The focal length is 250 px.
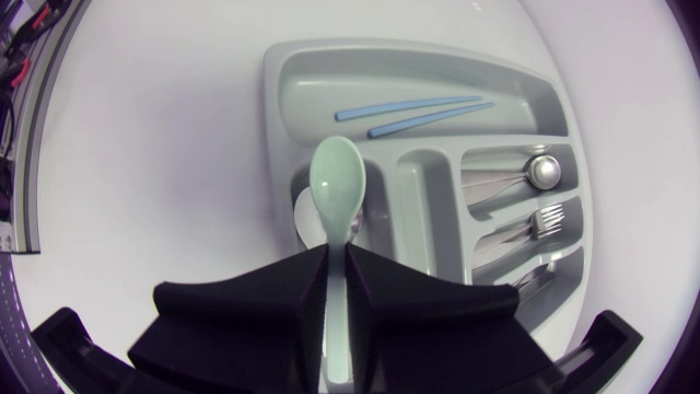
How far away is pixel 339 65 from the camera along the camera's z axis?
177 millimetres

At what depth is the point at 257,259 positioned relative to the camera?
162 mm

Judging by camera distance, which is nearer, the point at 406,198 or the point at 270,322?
the point at 270,322

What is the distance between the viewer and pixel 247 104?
175mm

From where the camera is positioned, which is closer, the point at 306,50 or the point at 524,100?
the point at 306,50

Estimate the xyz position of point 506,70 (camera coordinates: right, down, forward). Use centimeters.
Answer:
(17.5, -11.9, 19.7)

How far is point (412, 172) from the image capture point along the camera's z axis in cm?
18.4

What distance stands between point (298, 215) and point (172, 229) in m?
0.097

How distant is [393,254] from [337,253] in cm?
6.1

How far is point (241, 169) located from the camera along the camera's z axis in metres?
0.168

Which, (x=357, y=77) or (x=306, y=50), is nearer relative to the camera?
(x=306, y=50)

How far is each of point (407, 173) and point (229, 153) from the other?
0.133 meters

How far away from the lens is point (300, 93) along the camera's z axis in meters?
0.185

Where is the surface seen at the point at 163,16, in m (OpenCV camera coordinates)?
(-0.182, -0.173, 0.163)

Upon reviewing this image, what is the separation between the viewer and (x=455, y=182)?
158 millimetres

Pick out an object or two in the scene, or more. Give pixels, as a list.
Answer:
- pale green spoon (336,174)

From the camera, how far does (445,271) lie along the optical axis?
0.168 metres

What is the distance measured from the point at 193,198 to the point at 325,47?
0.143 metres
